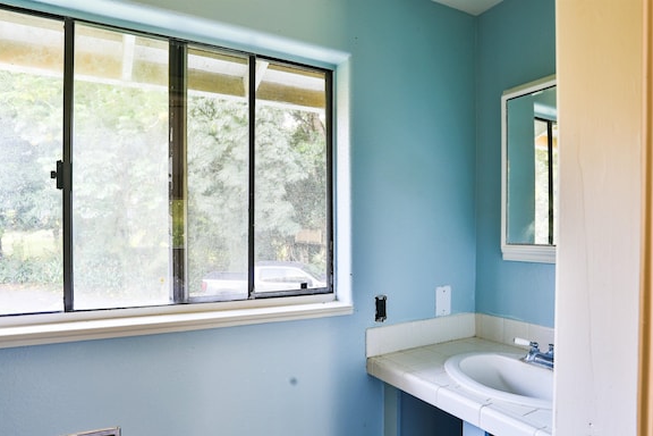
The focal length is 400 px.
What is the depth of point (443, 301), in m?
1.85
